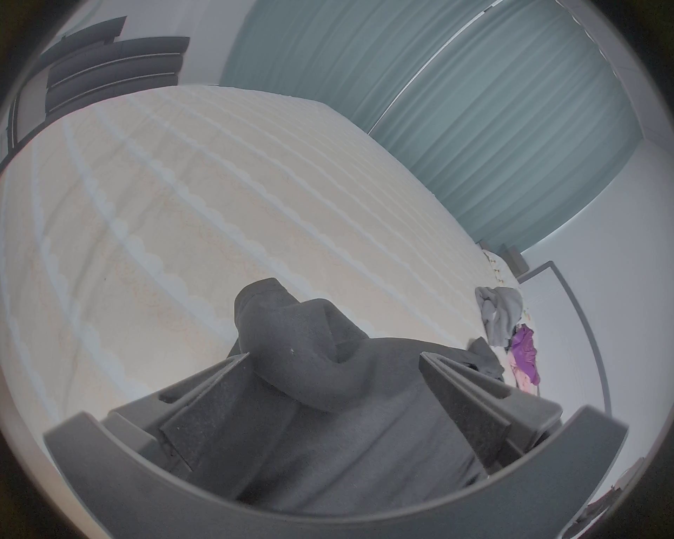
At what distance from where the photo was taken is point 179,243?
0.129 meters

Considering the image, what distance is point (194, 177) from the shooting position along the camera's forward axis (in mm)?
165

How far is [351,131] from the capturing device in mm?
735

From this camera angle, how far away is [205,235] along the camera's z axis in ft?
0.480

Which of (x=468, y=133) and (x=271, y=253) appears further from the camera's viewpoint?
(x=468, y=133)

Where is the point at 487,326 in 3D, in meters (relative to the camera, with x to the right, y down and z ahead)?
(0.412, 0.157, 0.393)

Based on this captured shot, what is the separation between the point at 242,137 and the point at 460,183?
1471 mm

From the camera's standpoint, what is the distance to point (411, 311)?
0.252 m

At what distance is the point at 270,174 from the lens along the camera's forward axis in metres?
0.239

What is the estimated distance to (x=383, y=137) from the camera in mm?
1129

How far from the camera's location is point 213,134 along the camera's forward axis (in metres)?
0.219

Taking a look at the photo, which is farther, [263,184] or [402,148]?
[402,148]

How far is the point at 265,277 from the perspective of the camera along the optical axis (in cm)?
16.2

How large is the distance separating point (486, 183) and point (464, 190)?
0.583ft

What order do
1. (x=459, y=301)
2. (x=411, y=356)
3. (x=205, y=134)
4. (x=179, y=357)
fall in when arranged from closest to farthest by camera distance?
(x=179, y=357), (x=411, y=356), (x=205, y=134), (x=459, y=301)

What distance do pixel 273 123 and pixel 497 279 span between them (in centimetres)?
134.2

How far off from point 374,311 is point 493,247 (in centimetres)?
179.3

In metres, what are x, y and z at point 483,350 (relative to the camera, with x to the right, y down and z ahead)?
(0.292, 0.161, 0.280)

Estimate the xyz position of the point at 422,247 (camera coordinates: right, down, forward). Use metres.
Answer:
(0.203, -0.051, 0.402)

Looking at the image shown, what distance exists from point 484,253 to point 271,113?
1.498m

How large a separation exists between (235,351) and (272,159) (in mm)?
282

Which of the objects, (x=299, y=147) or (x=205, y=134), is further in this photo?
(x=299, y=147)

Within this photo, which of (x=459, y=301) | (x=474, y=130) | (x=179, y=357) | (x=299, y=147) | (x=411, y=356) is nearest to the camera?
(x=179, y=357)
